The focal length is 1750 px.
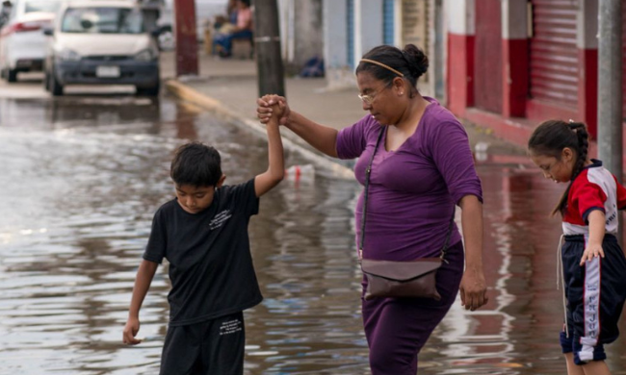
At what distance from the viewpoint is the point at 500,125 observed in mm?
20931

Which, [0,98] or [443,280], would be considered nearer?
[443,280]

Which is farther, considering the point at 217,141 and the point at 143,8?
the point at 143,8

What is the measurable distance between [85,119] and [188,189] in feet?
61.1

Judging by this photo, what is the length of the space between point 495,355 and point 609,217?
6.76 feet

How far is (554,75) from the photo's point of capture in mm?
20102

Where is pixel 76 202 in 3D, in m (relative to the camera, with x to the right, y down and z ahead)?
(-2.11, 0.13, 15.73)

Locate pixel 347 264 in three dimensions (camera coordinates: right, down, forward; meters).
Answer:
(0.23, 0.53, 12.00)

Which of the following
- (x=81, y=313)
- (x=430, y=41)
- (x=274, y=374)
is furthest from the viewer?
(x=430, y=41)

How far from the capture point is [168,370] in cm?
659

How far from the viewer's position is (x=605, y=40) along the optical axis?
1122 centimetres

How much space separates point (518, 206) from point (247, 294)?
8452mm

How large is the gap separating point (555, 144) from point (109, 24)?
77.7 ft

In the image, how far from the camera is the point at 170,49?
1789 inches

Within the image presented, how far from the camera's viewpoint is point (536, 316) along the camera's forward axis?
992 cm

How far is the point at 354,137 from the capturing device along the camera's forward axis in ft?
21.7

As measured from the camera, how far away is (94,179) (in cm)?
1753

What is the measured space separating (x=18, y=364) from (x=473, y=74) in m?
14.3

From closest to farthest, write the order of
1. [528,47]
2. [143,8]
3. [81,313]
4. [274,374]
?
[274,374], [81,313], [528,47], [143,8]

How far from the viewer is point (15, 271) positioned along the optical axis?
12093 millimetres

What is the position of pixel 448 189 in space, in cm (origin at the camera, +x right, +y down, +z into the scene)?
(48, 1, 623)

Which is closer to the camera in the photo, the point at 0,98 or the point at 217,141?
the point at 217,141

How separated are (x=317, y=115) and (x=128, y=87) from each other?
8.72 m
